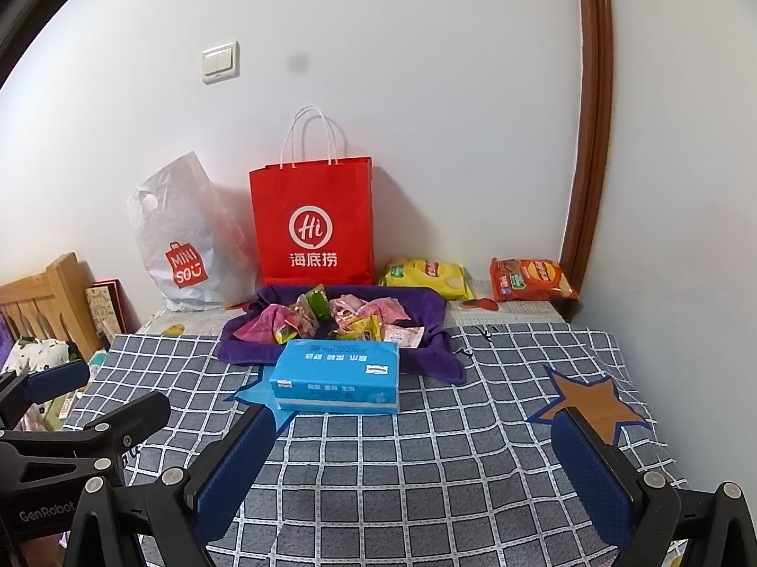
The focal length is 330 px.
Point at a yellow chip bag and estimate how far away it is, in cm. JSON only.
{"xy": [426, 277], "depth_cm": 65.6}
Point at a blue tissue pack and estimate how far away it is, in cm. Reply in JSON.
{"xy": [336, 378], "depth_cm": 36.6}
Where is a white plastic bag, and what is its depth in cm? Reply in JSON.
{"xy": [185, 235], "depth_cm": 49.3}
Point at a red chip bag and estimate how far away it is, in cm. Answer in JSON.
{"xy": [532, 278], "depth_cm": 67.6}
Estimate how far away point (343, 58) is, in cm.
48.0
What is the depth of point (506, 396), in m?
0.419
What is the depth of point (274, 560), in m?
0.215
